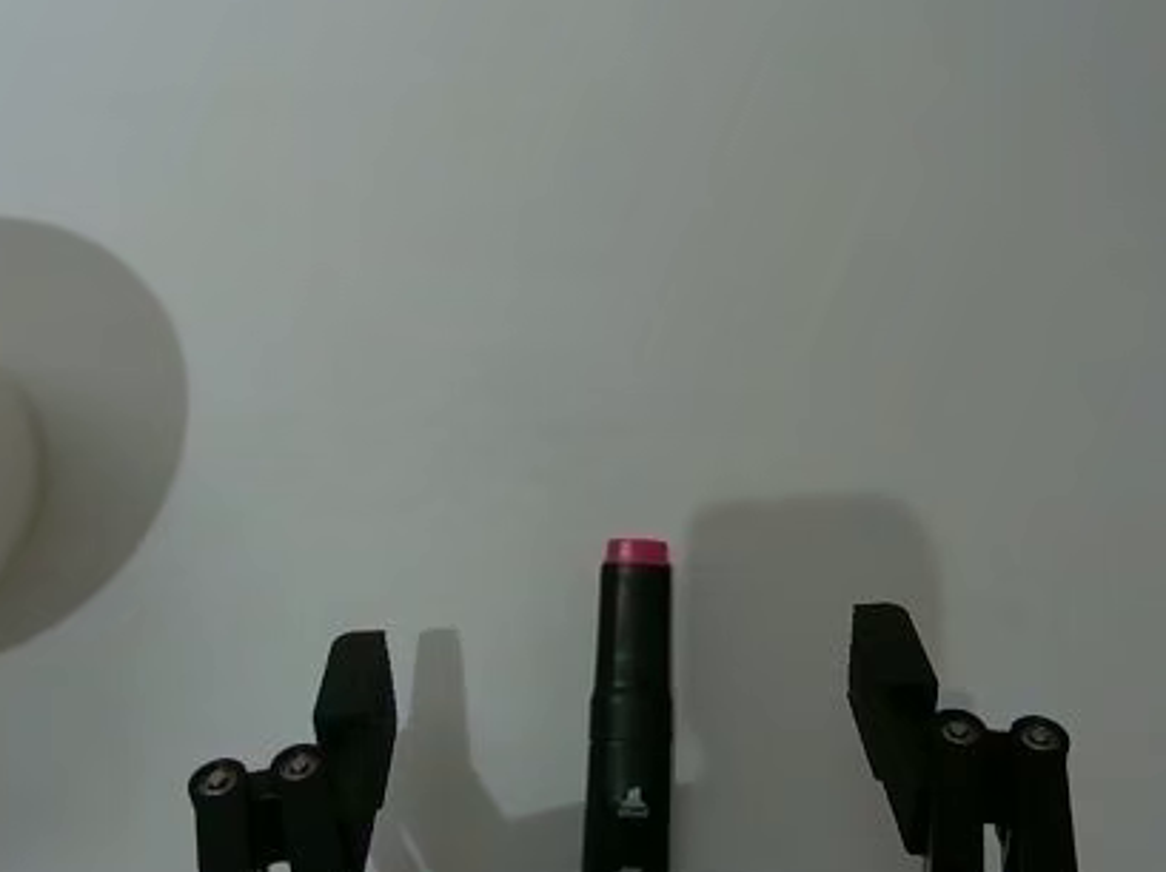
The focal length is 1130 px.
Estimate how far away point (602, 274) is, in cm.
24.4
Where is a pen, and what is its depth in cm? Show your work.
Location: (631, 699)
Opposite edges: (590, 711), (673, 714)
Apparent size = √((673 - 590)² + (714 - 711)²) = 83 px
Real size ≈ 1.5 cm
Distance = focal length · real size / apparent size = 1130 · 1.5 / 83 = 20.4 cm
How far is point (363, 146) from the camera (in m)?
0.251
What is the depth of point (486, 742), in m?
0.216
